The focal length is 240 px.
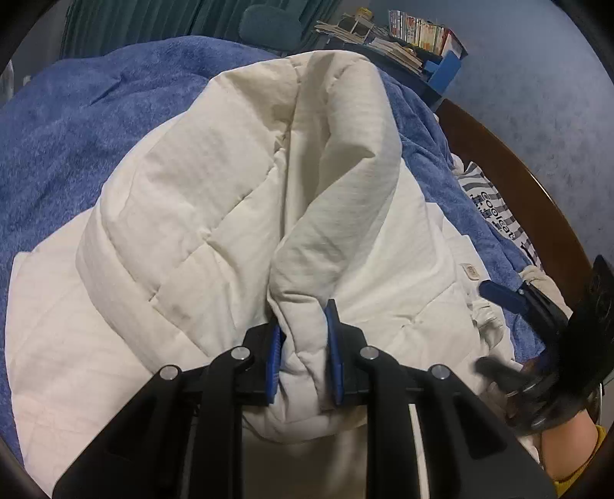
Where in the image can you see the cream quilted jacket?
(238, 200)

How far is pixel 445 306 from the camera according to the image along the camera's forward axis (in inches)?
5.82

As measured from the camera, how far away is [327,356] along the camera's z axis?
90 millimetres

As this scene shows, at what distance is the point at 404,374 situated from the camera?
0.214ft

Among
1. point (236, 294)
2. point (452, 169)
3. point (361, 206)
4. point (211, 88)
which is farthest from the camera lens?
point (452, 169)

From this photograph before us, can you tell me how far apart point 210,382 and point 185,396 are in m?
0.013

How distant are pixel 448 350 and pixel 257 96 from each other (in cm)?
25.3

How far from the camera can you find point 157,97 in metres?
0.269

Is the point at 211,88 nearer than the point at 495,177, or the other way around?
the point at 211,88

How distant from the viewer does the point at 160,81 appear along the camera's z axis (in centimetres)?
32.6

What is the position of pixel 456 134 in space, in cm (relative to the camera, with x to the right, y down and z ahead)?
(83.6, -64.0, 99.0)

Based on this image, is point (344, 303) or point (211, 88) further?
point (211, 88)

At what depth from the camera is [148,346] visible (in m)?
0.102

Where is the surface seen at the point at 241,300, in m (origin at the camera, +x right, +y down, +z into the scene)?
(-0.036, 0.028, 0.127)

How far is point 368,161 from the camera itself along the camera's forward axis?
4.13 inches

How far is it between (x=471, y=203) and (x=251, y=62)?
27.08 inches

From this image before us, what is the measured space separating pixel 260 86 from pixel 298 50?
1.207 metres

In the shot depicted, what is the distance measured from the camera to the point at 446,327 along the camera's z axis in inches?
5.38

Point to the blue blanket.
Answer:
[69, 127]
